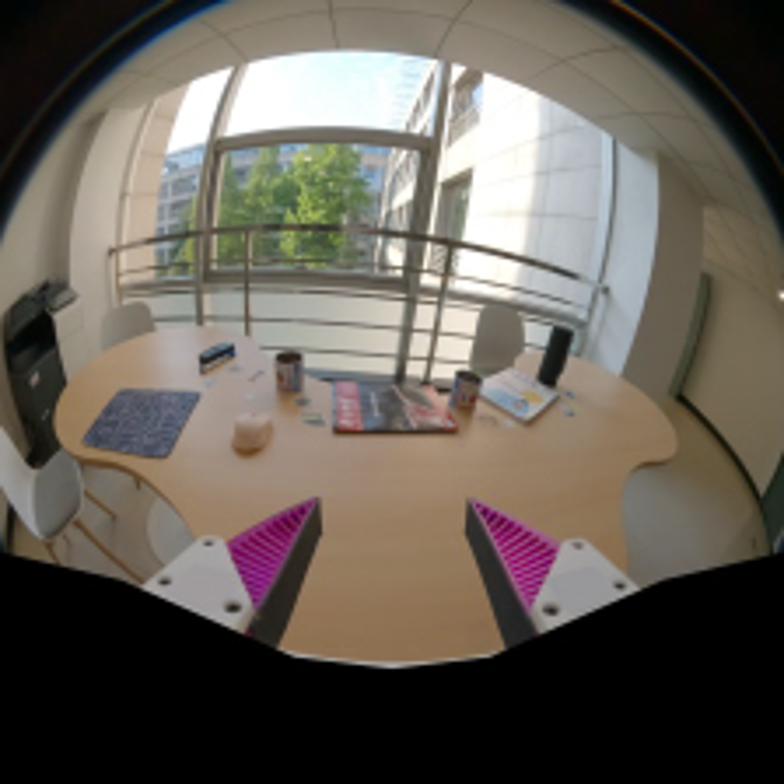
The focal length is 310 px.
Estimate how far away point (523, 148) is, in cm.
186.1
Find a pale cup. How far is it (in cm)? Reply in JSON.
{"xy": [253, 432], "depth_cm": 53.7}
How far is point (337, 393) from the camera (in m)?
0.744
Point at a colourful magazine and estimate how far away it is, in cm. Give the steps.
Location: (393, 407)
Opposite edges: (334, 406), (442, 406)
Size in the image = 442 - 334 = 108 px
True size: about 26.5 cm
Distance = focal length * true size / size in the image = 310 * 26.5 / 108 = 76.1 cm
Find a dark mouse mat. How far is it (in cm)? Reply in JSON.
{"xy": [141, 421], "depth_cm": 52.0}
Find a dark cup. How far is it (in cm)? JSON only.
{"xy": [288, 369], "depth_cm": 69.5}
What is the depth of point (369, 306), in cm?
204.3
